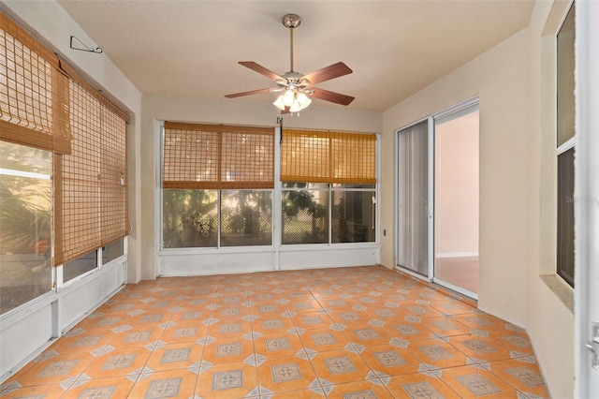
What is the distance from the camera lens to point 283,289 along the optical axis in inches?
164

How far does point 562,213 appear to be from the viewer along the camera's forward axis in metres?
2.12

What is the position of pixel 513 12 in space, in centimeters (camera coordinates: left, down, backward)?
(-191, -167, -262)

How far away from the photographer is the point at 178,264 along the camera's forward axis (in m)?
4.98

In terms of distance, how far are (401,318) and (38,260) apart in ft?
11.5

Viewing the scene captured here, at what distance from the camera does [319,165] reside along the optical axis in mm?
5457

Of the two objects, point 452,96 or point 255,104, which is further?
point 255,104

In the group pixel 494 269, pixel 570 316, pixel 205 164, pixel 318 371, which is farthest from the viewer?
pixel 205 164

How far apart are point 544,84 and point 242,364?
3.28 metres

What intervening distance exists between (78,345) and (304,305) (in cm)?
222

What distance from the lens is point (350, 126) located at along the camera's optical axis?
5.48 m

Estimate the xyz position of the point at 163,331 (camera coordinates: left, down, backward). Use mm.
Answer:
(1329, 1283, -2861)

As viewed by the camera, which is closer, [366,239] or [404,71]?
[404,71]

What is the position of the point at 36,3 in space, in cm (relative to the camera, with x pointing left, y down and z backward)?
(201, -150, -225)

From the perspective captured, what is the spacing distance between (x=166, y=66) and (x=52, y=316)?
2975mm

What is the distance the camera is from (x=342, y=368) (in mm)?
2215

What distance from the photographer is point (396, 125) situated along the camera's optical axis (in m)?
5.18

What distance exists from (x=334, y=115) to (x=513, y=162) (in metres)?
3.08

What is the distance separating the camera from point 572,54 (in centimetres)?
192

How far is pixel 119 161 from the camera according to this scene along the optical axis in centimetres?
410

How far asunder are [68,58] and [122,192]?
196 cm

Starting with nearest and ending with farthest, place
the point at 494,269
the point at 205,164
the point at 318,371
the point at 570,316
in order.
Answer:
the point at 570,316 → the point at 318,371 → the point at 494,269 → the point at 205,164

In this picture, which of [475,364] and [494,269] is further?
[494,269]
